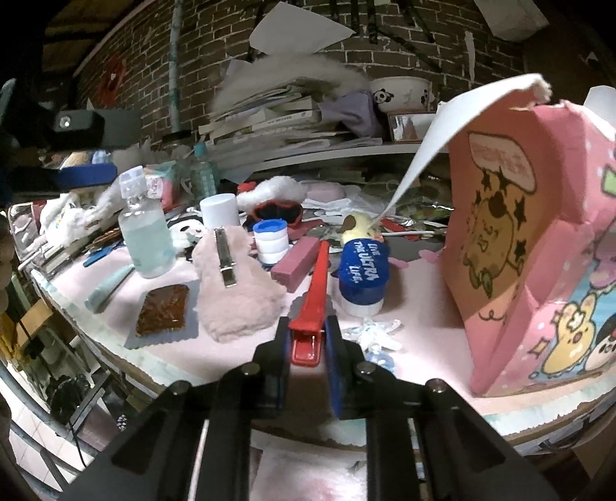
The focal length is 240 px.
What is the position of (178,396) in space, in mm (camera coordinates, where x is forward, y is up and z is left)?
(61, -45, 43)

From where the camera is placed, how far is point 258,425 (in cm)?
8.9

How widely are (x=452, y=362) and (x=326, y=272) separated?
4.00 inches

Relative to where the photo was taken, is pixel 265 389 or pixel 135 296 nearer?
pixel 265 389

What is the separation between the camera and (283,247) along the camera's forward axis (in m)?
0.20

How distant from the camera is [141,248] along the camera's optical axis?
18.1 cm

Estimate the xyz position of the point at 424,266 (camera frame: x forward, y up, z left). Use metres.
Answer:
(0.191, -0.005, -0.103)

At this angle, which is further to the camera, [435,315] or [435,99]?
[435,99]

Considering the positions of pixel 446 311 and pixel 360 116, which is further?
pixel 360 116

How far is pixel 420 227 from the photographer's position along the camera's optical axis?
24.7 cm

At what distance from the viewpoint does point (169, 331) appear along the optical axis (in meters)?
0.14

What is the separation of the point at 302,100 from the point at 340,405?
0.47 metres

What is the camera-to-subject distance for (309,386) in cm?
10.7

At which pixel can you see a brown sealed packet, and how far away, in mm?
[163,310], 152 mm

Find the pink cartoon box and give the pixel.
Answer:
(531, 238)

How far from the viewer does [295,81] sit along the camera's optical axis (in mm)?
322

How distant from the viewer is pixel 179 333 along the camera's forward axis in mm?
139

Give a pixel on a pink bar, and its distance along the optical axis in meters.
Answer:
(297,262), 0.176 meters

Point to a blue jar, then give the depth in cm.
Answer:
[362, 273], 14.5 cm

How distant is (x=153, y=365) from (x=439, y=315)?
0.19 m

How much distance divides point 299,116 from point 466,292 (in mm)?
357

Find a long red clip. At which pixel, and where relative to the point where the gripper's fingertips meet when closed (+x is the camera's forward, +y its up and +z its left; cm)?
(318, 277), offset (2.8, 2.6, -0.6)

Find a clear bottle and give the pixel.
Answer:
[144, 238]
